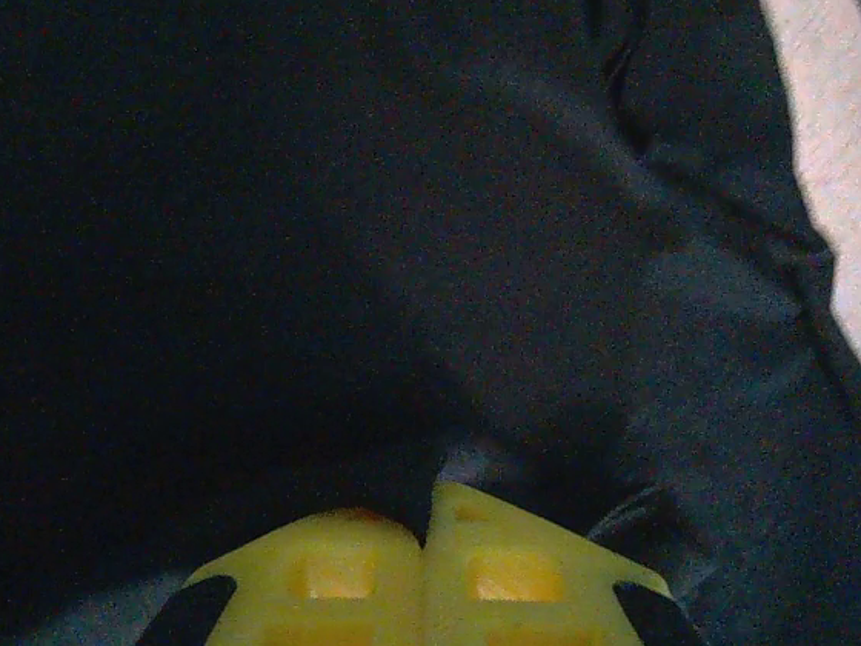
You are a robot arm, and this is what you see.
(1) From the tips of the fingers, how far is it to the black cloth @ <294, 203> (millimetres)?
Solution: roughly 72mm
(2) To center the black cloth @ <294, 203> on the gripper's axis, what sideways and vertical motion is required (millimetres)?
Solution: left 29mm, then up 31mm
